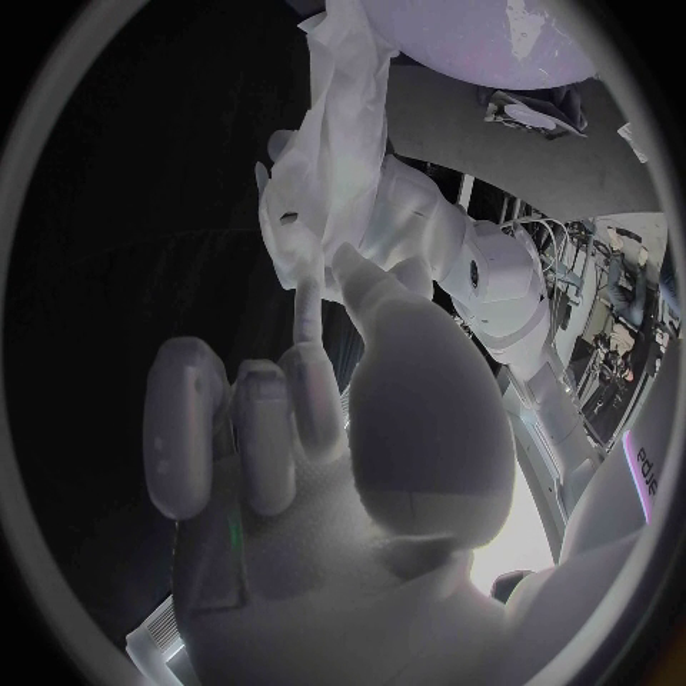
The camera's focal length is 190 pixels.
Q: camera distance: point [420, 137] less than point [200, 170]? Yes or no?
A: No.
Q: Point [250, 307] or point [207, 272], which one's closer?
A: Point [207, 272].
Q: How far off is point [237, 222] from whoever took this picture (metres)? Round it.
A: 0.47 m.
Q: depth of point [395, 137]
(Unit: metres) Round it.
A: 0.42 m.
